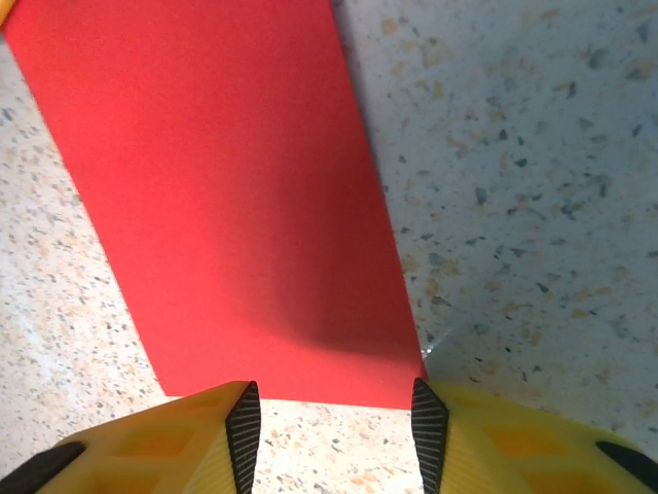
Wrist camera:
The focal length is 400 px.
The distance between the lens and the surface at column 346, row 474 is 11.7 cm.
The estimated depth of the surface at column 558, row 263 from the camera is 7.3 cm.
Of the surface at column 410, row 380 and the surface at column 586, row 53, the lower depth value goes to the surface at column 586, row 53.
